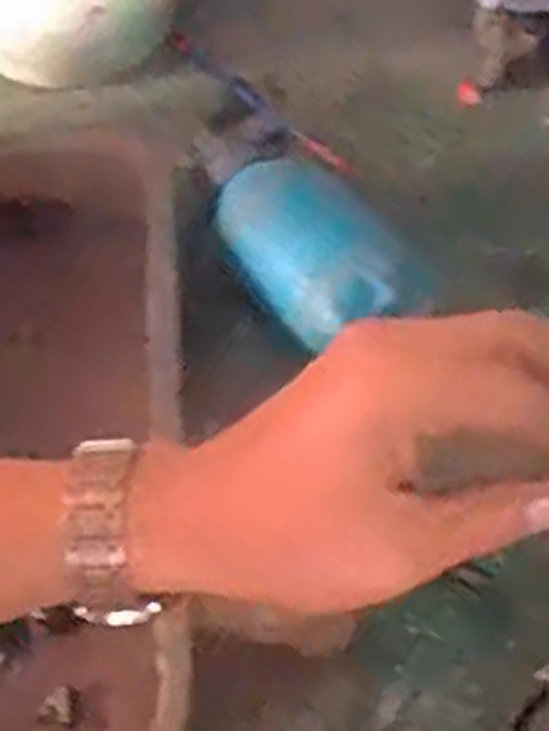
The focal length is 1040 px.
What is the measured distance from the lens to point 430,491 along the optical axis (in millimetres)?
297

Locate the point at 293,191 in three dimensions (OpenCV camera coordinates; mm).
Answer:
(17, -161, 956)

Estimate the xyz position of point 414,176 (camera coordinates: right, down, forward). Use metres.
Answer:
(0.138, -0.187, 1.030)

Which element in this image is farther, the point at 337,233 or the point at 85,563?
the point at 337,233

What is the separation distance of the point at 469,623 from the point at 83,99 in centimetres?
70.7

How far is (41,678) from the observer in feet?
2.591

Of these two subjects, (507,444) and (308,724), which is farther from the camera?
(308,724)

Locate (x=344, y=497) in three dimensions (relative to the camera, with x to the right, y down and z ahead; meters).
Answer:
(0.019, 0.037, 0.293)

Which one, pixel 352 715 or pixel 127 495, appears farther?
pixel 352 715

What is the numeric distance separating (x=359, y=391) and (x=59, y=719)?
23.10 inches

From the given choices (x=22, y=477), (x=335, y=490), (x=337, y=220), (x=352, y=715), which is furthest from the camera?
(x=337, y=220)

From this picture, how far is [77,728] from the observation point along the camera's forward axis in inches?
30.82

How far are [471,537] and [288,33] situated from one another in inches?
44.55

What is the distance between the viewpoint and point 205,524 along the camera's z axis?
30.6 cm

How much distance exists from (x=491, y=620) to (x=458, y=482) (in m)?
0.491

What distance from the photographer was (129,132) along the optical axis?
1164 mm

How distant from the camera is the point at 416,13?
1391 mm

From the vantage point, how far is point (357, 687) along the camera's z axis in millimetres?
755

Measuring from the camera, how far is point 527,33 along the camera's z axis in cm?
109.2

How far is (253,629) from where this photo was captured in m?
0.746

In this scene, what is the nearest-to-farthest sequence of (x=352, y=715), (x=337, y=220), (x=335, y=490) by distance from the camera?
(x=335, y=490) < (x=352, y=715) < (x=337, y=220)

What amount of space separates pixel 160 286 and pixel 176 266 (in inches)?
0.99

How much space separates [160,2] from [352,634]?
2.427ft
